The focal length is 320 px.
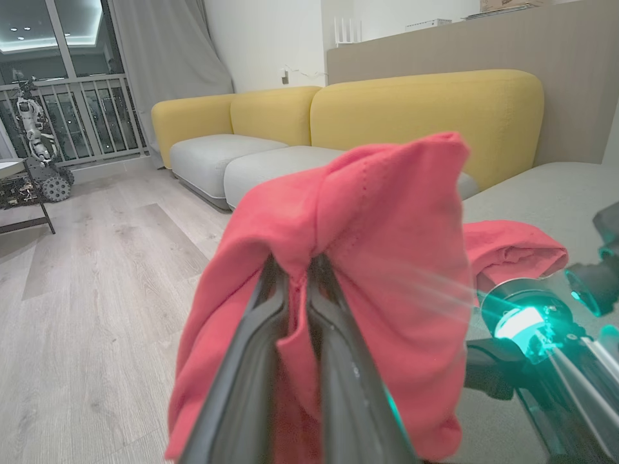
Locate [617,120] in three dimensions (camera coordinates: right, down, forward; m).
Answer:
(1.171, -0.424, 1.136)

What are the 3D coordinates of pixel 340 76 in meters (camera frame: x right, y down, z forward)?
(0.202, -1.018, 2.017)

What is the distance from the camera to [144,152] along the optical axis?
11.168 feet

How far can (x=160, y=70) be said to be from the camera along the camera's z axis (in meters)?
3.05

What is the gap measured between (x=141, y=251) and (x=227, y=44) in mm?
2547

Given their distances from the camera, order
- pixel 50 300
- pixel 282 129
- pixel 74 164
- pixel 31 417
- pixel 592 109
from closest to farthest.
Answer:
pixel 31 417 → pixel 592 109 → pixel 50 300 → pixel 282 129 → pixel 74 164

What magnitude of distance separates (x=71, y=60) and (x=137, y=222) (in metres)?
2.28

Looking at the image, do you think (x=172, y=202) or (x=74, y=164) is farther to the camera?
(x=74, y=164)

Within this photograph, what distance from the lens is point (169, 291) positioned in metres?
1.22

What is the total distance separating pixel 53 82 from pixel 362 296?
3.96 meters

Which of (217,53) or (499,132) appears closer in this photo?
(499,132)

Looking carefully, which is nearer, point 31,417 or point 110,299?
point 31,417

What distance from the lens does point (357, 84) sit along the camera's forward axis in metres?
1.62

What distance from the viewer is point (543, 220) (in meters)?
0.68

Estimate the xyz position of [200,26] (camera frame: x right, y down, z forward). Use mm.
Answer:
(-1120, -2103, 3093)

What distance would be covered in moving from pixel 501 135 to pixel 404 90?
465 millimetres

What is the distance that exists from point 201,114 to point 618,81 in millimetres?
2618

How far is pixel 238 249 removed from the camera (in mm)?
97

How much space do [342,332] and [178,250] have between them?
5.226 feet

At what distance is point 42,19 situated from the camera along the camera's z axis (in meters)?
2.69

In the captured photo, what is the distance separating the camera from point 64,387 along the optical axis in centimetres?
83.5

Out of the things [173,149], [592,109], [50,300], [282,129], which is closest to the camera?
[592,109]

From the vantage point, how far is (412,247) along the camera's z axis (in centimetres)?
8.9
